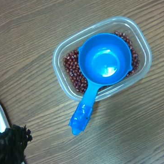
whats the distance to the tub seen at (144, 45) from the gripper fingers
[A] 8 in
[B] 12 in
[A]
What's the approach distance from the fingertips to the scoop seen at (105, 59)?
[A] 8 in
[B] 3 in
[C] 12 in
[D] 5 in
[A]
